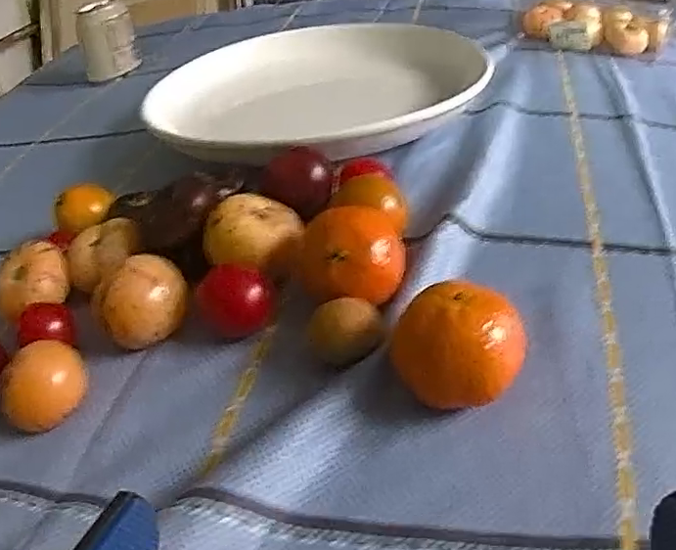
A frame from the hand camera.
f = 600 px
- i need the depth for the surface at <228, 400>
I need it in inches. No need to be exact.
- ~9 inches.
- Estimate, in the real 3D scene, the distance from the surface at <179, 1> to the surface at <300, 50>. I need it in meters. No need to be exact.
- ~1.15 meters.
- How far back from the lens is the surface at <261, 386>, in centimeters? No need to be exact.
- ~24 centimeters.
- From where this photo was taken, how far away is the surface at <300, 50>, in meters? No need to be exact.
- ~0.53 meters.
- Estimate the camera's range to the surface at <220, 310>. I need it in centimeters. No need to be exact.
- ~26 centimeters.
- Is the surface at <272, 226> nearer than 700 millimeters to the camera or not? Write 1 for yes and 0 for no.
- 1
